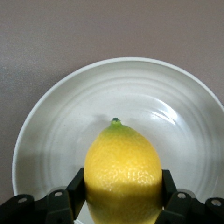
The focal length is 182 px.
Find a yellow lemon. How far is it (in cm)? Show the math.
Pixel: (123, 158)
Endpoints: (83, 172), (161, 171)
Size in the image = √((161 - 83)² + (172 - 171)²) = 78 px
Actual size ≈ 5.9 cm
Distance = focal length · actual size / size in the image = 182 · 5.9 / 78 = 13.8 cm
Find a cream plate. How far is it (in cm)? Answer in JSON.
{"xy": [181, 102], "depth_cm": 16.8}
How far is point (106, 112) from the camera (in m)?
0.165
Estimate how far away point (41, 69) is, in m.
0.161
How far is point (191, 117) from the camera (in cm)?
17.2
